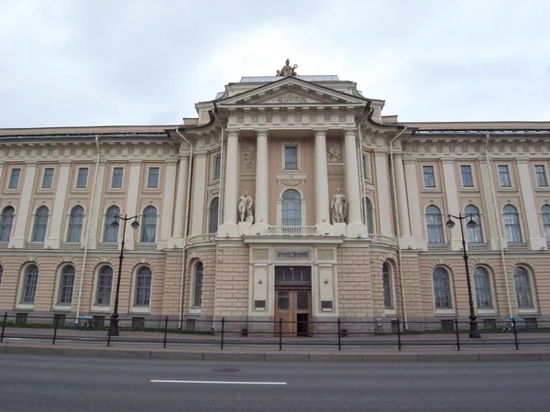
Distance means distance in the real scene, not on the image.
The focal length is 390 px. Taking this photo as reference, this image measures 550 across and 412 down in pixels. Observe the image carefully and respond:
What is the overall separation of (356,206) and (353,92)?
31.2 feet

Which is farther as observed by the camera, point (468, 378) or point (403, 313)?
point (403, 313)

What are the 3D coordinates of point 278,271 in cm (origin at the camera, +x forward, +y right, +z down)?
(2506, 21, 426)

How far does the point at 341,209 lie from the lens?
2603 centimetres

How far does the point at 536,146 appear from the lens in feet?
108

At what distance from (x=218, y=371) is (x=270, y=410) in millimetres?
4646

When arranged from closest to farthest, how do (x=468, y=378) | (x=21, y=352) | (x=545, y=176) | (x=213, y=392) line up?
(x=213, y=392) → (x=468, y=378) → (x=21, y=352) → (x=545, y=176)

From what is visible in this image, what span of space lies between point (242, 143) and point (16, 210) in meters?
20.8

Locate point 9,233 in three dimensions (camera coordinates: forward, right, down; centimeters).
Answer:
(3288, -2264, 239)

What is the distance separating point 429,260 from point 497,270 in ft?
17.1

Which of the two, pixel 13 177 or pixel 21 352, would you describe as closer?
pixel 21 352

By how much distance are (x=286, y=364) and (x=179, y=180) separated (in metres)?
22.0

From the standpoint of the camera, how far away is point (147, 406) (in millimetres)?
6832

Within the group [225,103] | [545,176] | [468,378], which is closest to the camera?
[468,378]

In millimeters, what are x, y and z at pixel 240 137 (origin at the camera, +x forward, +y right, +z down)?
(28344, -2528, -5023)

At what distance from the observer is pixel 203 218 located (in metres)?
29.1

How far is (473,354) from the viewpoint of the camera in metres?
13.2

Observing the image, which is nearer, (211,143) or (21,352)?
(21,352)

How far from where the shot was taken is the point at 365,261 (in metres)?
25.1

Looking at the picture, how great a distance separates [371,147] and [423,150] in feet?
18.4

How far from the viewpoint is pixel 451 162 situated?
1286 inches

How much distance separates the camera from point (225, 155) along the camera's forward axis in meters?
28.7

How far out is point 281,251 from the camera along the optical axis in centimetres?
2494
